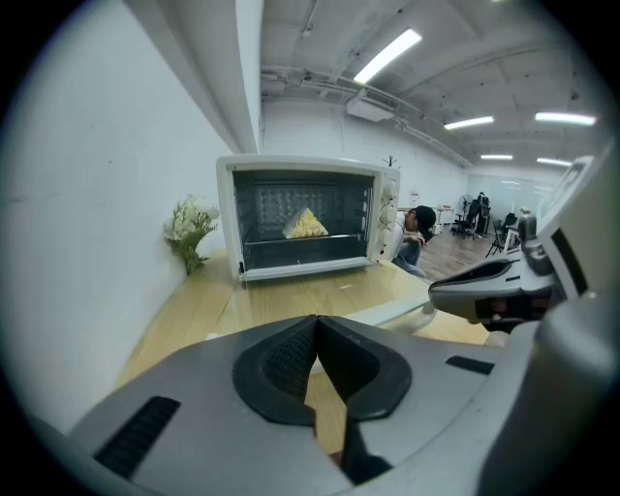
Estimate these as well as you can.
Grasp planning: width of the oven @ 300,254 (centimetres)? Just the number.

25.3

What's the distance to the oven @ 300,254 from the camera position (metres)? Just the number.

0.374

